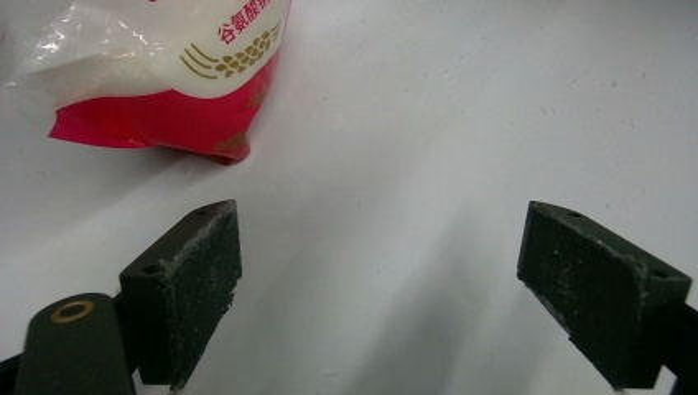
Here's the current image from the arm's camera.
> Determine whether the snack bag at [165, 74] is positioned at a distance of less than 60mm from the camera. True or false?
False
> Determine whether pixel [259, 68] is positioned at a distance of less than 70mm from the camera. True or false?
False
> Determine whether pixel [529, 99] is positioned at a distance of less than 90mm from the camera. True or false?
False
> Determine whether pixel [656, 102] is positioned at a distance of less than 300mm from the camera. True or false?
True
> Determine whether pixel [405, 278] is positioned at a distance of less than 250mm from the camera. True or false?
True
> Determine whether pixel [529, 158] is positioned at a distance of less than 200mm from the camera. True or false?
True
